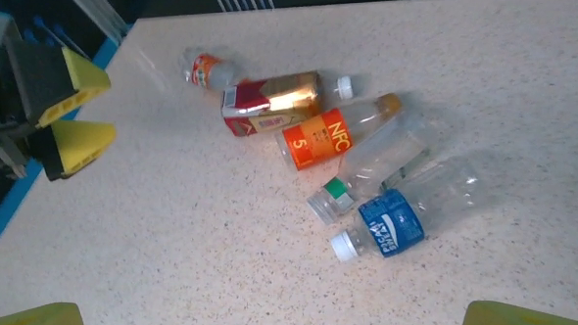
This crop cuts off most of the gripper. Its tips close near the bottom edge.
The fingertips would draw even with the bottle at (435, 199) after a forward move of 281 mm.
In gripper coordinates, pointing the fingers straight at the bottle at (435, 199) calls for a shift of 174 mm to the right and 123 mm down.
